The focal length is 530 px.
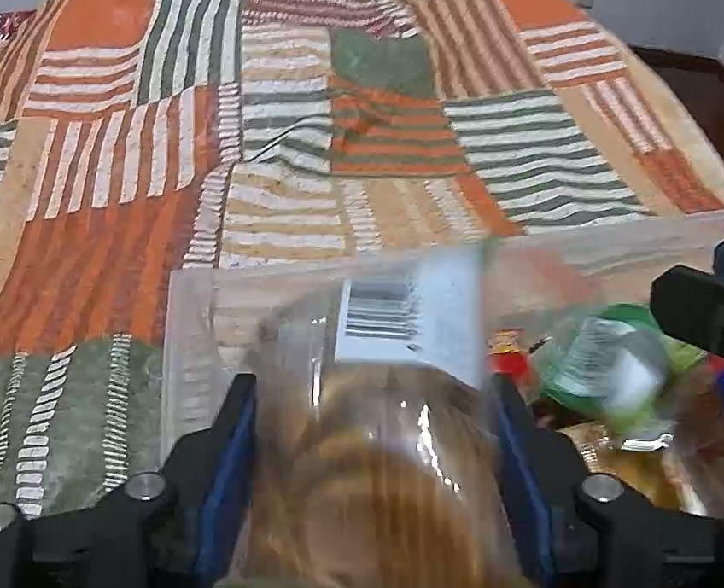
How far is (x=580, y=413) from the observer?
147 millimetres

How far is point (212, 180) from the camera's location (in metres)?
0.342

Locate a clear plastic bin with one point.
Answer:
(204,289)

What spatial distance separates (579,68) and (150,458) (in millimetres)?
532

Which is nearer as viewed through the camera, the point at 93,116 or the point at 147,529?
the point at 147,529

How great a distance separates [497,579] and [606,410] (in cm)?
7.0

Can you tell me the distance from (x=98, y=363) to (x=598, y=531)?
215 mm

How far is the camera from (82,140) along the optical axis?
40.3 centimetres

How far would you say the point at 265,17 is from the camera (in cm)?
52.5

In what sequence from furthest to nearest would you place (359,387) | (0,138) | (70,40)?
(70,40) → (0,138) → (359,387)

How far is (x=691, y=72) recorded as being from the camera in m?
1.740

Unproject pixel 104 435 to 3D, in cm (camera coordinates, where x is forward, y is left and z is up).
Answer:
(19.9, 10.9, -6.2)

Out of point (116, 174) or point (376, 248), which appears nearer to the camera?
point (376, 248)

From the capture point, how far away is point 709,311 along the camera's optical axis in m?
0.106

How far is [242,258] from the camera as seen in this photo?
0.293m

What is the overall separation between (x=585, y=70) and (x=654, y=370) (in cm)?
46.1

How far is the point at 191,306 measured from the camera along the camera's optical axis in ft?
0.532

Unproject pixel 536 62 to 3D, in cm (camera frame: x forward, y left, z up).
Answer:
(50.1, -18.7, 24.6)
